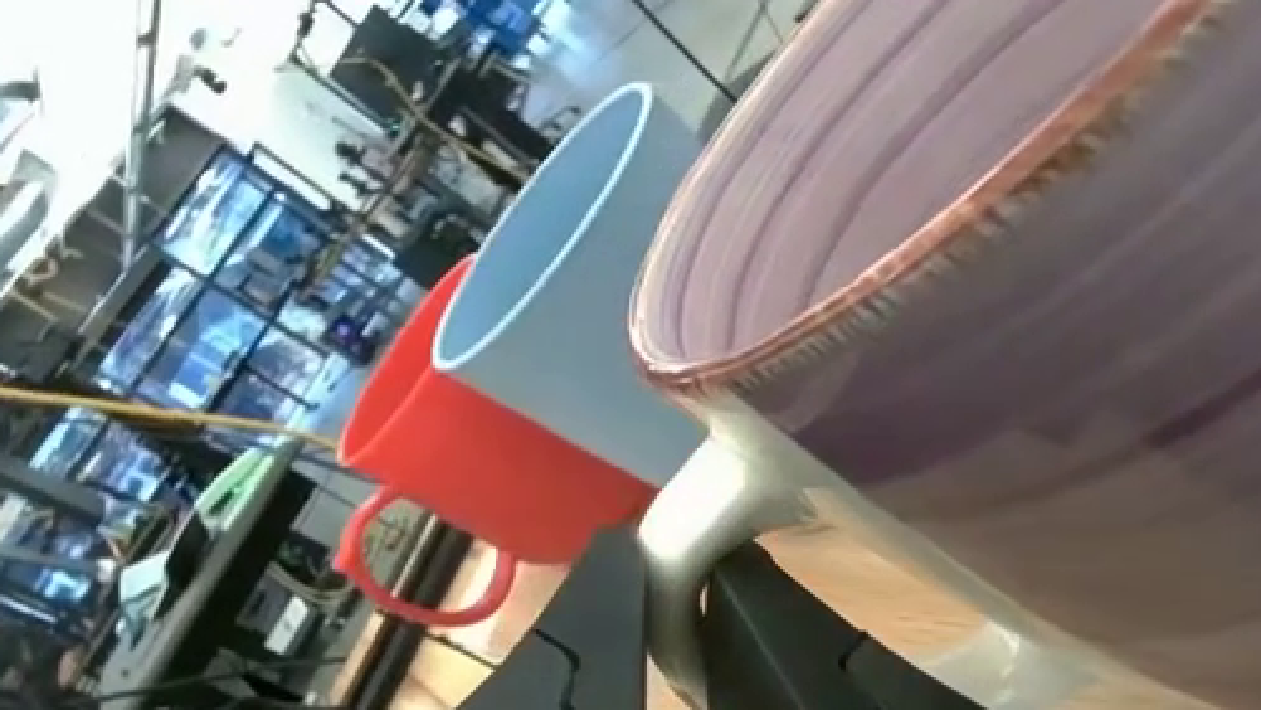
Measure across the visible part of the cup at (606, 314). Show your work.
True size ≈ 7.0 cm
Endpoints: (545, 426), (699, 146)
Size in the image = sqrt((699 - 545)^2 + (426 - 146)^2) = 320 px
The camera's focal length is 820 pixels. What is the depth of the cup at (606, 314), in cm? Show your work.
Depth = focal length * true size / size in the image = 820 * 7.0 / 320 = 17.9 cm
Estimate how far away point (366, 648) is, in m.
0.835
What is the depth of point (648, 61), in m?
4.055
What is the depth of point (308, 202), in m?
4.656
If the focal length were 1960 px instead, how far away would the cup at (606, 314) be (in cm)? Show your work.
Depth = focal length * true size / size in the image = 1960 * 7.0 / 320 = 42.9 cm
